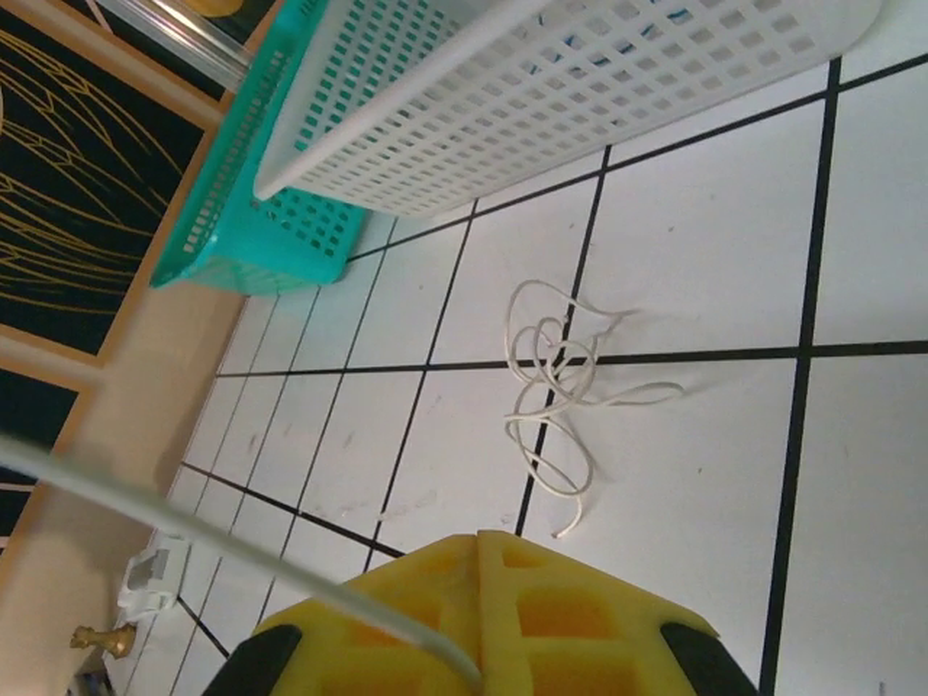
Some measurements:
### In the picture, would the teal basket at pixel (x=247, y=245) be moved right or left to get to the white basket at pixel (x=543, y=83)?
Right

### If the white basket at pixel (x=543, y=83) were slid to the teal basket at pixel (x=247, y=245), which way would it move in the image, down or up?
Down

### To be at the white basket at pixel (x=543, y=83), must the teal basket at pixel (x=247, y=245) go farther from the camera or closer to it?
Closer

